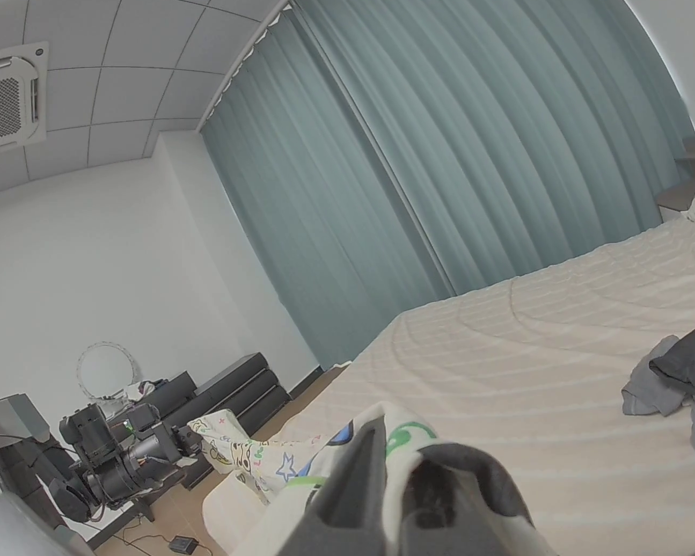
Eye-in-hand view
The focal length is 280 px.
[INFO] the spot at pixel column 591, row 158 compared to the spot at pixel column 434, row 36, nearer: The spot at pixel column 591, row 158.
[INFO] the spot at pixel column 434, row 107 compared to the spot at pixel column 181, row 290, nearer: The spot at pixel column 434, row 107.
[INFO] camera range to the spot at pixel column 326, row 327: 252 cm.
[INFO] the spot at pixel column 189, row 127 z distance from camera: 258 cm.
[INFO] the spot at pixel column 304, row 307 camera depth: 259 cm.
